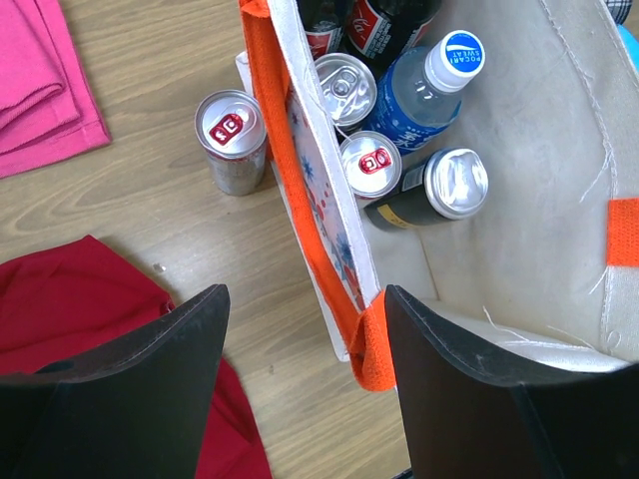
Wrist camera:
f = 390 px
Q: what is distance between point <269, 454> and point <512, 221>
Options: 161 mm | 323 mm
A: 323 mm
Q: between point <512, 221> and point <279, 256> which is further from camera
Options: point <279, 256> | point <512, 221>
A: point <279, 256>
Q: Can you tell me whether point <587, 275> or point <305, 114> is closer to the camera?
Options: point <305, 114> | point <587, 275>
A: point <305, 114>
Q: Would you say point <549, 136> is behind point <40, 111>, depth-wise, from the camera's view?
Options: No | Yes
A: No
Q: How much is the distance from point <40, 111> to point <279, 256>?
Options: 137 mm | 261 mm
A: 261 mm
Q: How far is point <587, 275> from point <549, 136>?
Options: 48 mm | 96 mm | 190 mm
A: 96 mm
Q: Let me know the depth of point <269, 454>.
Options: 236 mm | 141 mm | 84 mm | 395 mm
A: 395 mm
